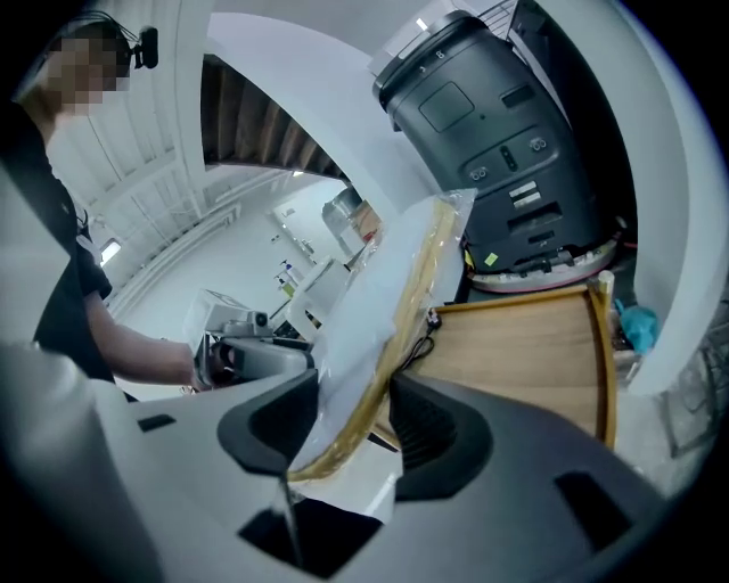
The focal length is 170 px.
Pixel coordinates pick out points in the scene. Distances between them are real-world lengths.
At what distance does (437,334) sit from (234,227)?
11.875 feet

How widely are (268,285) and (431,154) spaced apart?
302.5cm

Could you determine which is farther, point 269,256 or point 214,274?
point 269,256

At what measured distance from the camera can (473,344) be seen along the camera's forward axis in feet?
0.856

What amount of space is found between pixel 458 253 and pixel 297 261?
2924 millimetres

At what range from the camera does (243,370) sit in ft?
0.465

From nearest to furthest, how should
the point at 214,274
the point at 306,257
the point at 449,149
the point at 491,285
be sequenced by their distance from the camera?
1. the point at 449,149
2. the point at 491,285
3. the point at 214,274
4. the point at 306,257

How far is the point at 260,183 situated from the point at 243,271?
1.553 m

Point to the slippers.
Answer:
(393, 297)

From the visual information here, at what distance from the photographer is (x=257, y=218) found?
2.945 metres

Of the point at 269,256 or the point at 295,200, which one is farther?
the point at 295,200

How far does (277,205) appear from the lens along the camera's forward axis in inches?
124.49

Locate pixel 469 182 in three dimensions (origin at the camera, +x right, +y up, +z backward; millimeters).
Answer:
(404, 388, -487)

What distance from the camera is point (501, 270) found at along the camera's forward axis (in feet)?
1.991

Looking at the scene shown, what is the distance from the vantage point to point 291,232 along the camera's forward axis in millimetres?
3231

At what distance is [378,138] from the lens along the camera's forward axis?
2.146ft

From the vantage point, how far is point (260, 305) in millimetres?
2759

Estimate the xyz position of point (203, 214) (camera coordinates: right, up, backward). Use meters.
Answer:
(-2.223, 1.128, -1.894)
